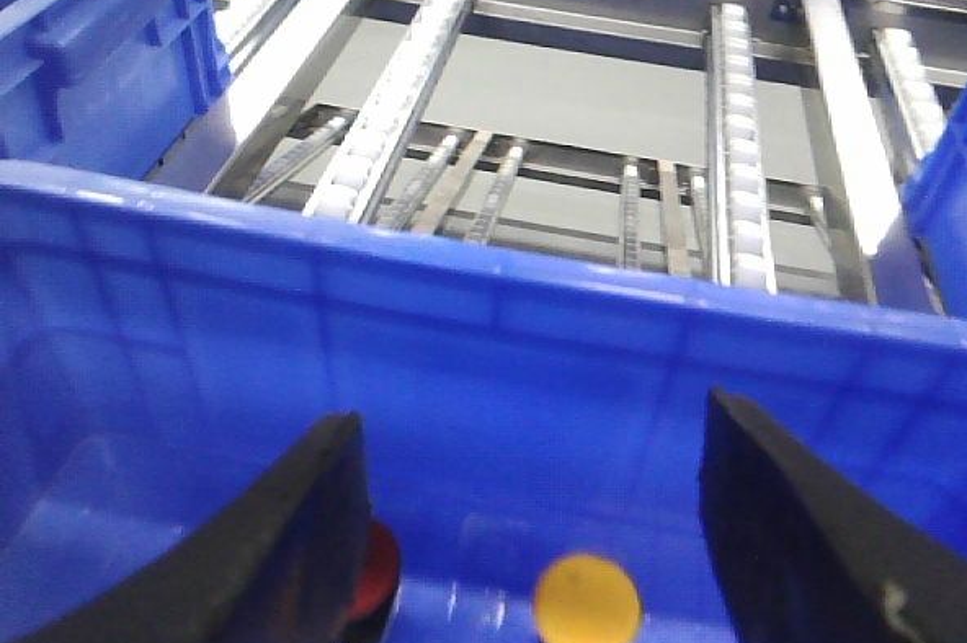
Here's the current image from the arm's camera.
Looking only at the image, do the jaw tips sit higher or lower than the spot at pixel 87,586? Higher
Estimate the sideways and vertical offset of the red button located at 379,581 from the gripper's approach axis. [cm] Left: 5.2 cm and down: 14.1 cm
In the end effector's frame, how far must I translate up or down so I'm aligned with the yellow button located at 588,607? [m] Down: 0.148 m
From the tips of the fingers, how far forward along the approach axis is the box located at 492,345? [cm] 17.8 cm
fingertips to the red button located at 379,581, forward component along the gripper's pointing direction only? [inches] 5.1 in
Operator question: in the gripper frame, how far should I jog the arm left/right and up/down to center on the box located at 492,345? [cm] Left: 1.2 cm and down: 7.4 cm
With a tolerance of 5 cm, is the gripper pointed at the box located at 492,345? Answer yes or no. No
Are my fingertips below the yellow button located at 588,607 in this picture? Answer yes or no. No
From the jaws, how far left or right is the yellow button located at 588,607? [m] Right: 0.022 m
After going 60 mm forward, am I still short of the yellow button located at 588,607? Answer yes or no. Yes
